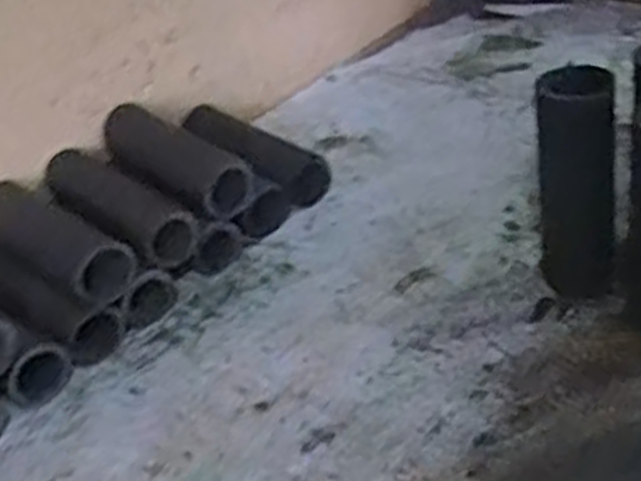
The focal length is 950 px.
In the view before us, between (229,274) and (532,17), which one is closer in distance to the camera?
(229,274)

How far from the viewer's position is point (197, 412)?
0.727m

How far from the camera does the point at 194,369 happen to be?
0.766 metres

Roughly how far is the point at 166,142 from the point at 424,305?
1.014 feet

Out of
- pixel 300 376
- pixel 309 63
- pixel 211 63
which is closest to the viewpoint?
pixel 300 376

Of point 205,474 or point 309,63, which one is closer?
point 205,474

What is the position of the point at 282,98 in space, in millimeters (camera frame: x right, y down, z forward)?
(-43, -161, 1076)

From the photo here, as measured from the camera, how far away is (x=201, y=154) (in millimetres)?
889

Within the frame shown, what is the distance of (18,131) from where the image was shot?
875 mm

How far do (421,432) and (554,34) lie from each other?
2.081 feet

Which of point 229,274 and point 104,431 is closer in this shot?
point 104,431

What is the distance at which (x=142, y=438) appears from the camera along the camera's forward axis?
2.348 ft

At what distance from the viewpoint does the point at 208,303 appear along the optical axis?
828 mm

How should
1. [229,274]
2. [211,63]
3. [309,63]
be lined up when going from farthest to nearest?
[309,63], [211,63], [229,274]

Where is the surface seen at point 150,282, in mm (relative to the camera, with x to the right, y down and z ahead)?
(-140, 35, 798)

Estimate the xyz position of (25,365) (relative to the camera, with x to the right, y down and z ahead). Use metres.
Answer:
(-0.228, 0.097, 0.756)

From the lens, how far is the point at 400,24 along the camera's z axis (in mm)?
1184

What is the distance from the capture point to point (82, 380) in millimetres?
778

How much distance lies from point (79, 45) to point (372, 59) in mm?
351

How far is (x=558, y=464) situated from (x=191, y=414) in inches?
10.94

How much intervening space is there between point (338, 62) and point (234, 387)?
1.690 ft

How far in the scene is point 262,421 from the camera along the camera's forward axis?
70.4 centimetres

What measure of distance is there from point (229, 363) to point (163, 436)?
8.1cm
